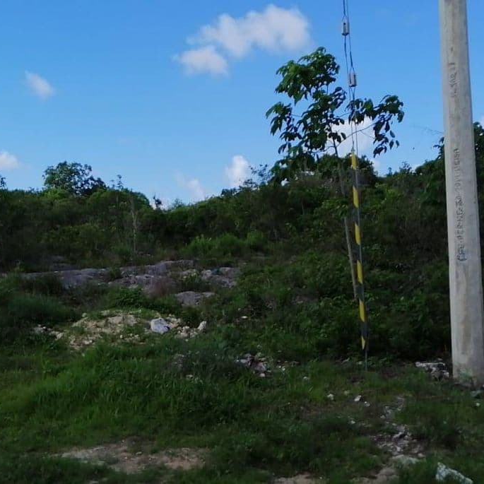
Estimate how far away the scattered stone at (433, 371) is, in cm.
627.1
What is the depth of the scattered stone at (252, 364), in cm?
660.2
